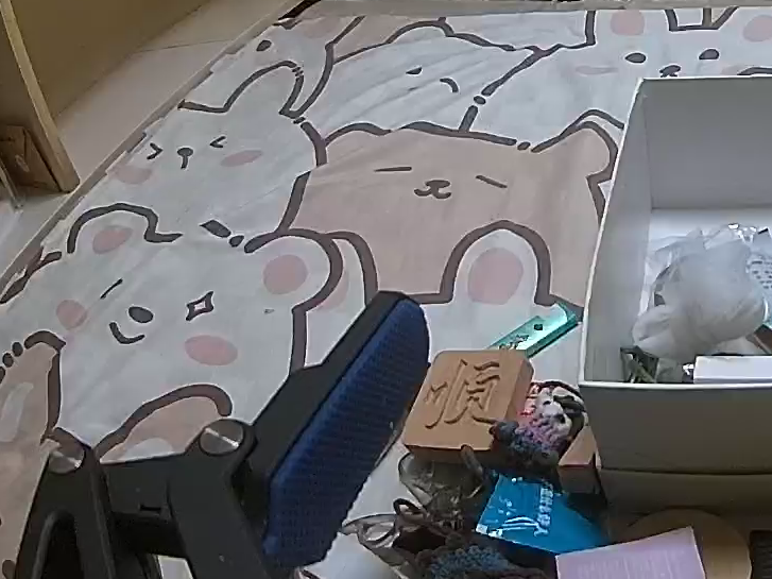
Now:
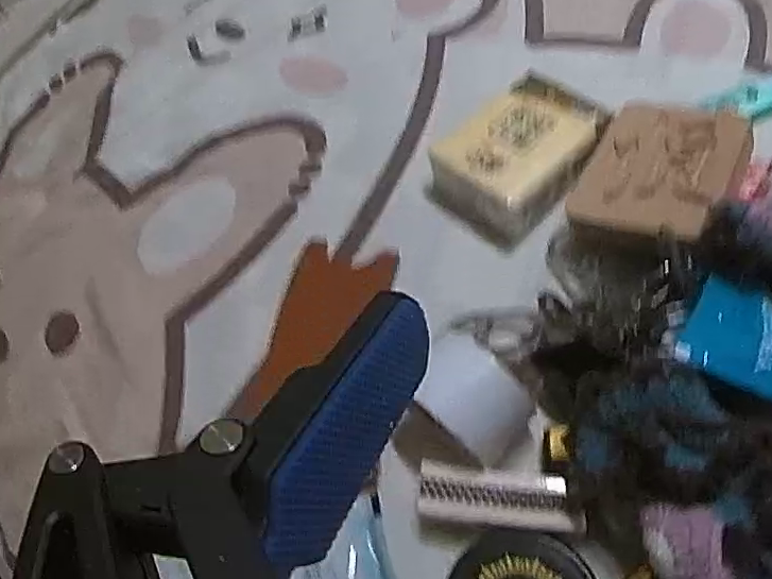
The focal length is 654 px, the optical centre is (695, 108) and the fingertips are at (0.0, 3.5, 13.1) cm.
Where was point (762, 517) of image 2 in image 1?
out of view
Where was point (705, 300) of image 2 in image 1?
[497, 492]
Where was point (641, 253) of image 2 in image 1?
[457, 463]
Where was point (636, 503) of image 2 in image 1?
out of view
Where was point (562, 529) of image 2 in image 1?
out of view
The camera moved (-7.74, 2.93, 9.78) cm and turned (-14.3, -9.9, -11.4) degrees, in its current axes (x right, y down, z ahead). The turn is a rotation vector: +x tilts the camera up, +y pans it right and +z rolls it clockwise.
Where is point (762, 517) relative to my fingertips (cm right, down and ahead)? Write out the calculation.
Same point in image 1: out of view, so can't triangulate
Depth ≈ 14.2 cm
Right of the camera ≈ 1.7 cm
Down from the camera ≈ 10.4 cm
Offset = (right, down, depth) − fingertips = (1.7, 10.4, 14.2) − (0.0, 3.5, 13.1) = (1.7, 6.9, 1.1) cm
Between the fingers? no
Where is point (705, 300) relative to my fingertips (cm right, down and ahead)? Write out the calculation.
Same point in image 1: (497, 492)
Lens distortion: too large to triangulate
Depth ≈ 22.0 cm
Right of the camera = (x − centre x) × depth / focal length = (705 − 695) × 22.0 / 654 = 0.3 cm
Down from the camera = (y − centre y) × depth / focal length = (300 − 108) × 22.0 / 654 = 6.5 cm
Offset = (right, down, depth) − fingertips = (0.3, 6.5, 22.0) − (0.0, 3.5, 13.1) = (0.3, 3.0, 8.9) cm
Between the fingers? no
